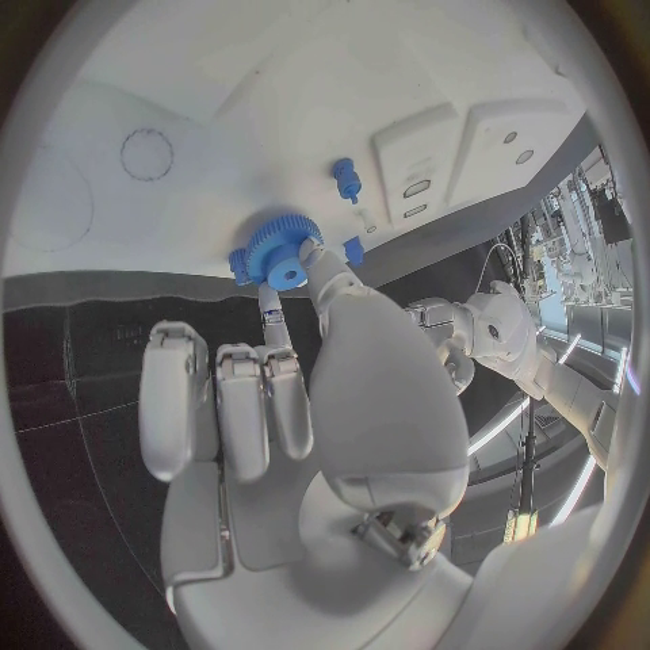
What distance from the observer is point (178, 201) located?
72mm

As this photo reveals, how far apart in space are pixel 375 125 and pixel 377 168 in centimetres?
3.2

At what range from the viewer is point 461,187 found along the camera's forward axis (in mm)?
126

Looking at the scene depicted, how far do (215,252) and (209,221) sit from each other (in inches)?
1.45

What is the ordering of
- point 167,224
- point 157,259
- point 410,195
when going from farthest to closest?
1. point 410,195
2. point 157,259
3. point 167,224

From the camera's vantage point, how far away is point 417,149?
83mm

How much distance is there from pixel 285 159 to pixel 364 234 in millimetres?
139

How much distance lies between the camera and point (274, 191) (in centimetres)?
9.9

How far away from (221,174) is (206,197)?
0.052 ft

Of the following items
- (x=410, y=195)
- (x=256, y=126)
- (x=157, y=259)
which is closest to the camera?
(x=256, y=126)

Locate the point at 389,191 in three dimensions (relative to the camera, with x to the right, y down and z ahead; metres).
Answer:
(0.053, -0.080, 0.119)

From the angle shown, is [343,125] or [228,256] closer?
[343,125]

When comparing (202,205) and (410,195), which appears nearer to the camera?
(202,205)

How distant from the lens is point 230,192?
0.086 metres

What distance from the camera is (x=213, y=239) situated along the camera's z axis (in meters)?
0.115

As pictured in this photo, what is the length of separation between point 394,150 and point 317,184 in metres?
0.051

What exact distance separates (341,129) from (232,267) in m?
0.114

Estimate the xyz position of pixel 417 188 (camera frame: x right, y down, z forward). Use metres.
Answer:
(0.081, -0.089, 0.122)

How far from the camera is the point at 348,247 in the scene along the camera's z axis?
0.199 m

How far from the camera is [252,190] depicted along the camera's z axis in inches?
3.60

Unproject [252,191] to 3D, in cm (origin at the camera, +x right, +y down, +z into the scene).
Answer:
(-3.9, -6.2, 9.2)

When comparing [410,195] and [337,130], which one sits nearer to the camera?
[337,130]

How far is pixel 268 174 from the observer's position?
0.085m
